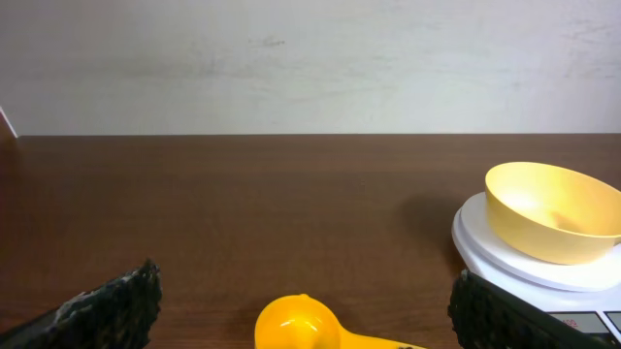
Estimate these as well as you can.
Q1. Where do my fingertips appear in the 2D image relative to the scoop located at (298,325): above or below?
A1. Above

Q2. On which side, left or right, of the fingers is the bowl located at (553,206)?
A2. right

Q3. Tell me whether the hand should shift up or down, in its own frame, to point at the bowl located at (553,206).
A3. down

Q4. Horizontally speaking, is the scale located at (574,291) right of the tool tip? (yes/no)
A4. Yes

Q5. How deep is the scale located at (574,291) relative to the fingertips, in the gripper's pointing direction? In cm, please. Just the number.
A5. 12.6

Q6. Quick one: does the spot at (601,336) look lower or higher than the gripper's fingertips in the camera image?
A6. Lower

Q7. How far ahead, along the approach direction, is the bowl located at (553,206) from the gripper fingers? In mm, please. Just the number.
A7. 214

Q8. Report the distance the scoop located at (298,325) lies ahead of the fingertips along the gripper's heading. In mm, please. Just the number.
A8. 100

